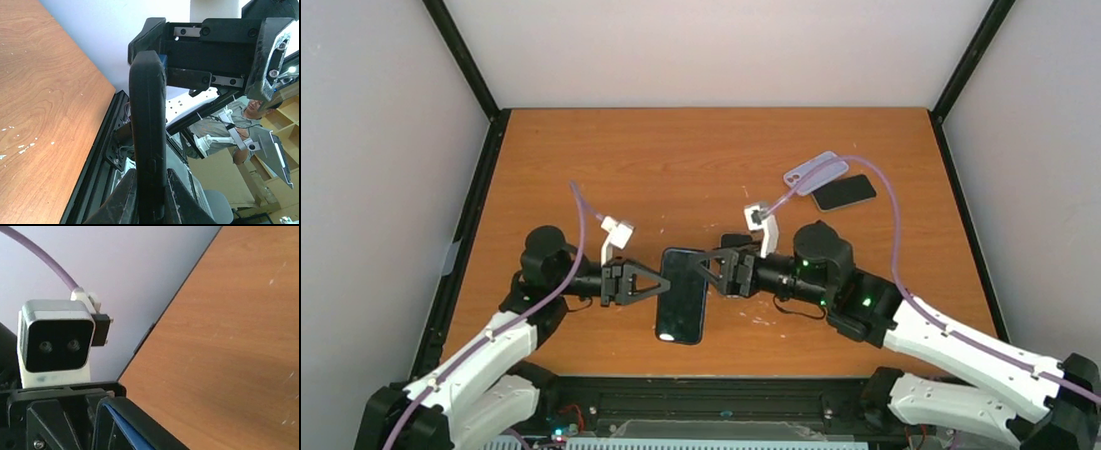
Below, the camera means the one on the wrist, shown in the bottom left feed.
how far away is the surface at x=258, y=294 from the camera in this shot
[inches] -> 21.5 in
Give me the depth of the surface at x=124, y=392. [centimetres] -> 25.2 cm
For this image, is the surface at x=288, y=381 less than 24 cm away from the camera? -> No
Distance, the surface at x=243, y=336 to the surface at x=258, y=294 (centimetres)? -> 8.1 cm
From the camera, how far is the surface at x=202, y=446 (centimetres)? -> 43.7 cm
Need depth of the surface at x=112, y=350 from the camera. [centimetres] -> 76.6 cm
